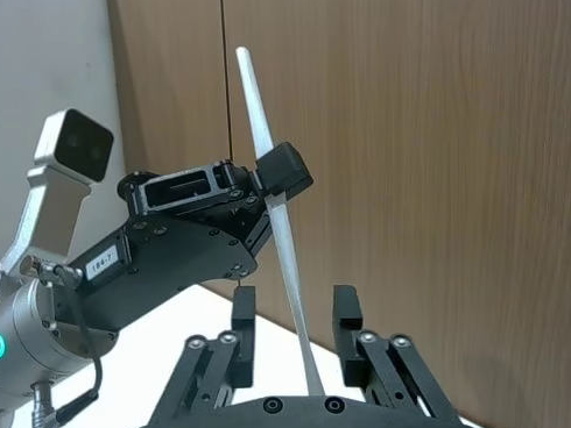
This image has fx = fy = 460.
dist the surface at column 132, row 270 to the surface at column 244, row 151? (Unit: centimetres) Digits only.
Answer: 43.0
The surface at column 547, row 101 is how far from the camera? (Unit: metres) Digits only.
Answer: 0.344
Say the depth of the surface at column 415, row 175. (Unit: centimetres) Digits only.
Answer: 44.2
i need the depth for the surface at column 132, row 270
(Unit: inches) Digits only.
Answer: 8.3
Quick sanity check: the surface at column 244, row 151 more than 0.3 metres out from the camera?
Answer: Yep
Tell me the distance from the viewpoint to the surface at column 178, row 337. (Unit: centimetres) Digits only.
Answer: 62.8
